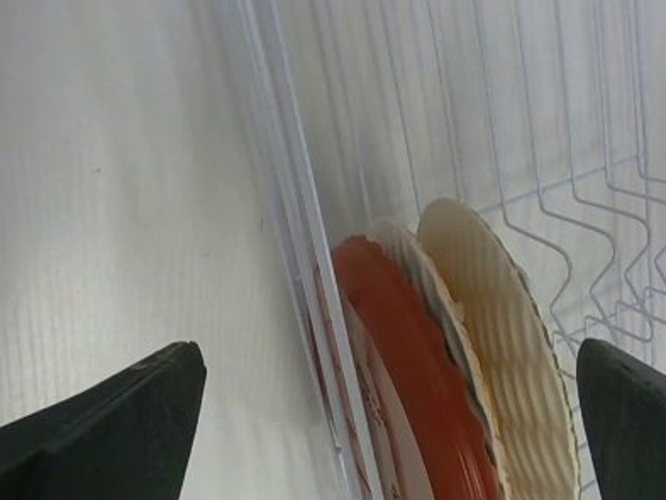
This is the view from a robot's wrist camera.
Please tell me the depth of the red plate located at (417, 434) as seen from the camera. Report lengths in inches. 9.2 inches
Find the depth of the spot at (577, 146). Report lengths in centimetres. 45.3 centimetres
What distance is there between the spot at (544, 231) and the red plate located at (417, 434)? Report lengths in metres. 0.261 metres
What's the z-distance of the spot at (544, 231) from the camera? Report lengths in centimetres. 45.4 centimetres
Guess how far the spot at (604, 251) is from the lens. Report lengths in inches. 19.1 inches
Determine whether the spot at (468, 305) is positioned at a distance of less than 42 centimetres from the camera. Yes
